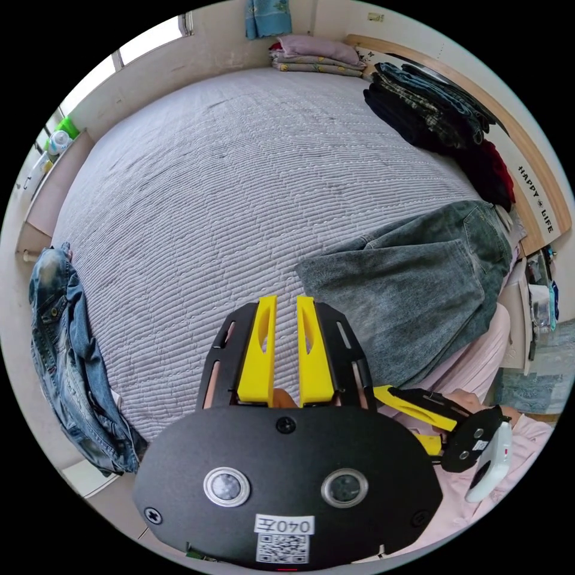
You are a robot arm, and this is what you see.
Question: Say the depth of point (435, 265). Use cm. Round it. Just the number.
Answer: 24

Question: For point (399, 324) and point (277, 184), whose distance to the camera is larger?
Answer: point (277, 184)

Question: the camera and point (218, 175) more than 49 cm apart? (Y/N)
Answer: N

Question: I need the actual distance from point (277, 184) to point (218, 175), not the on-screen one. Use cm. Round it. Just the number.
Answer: 14

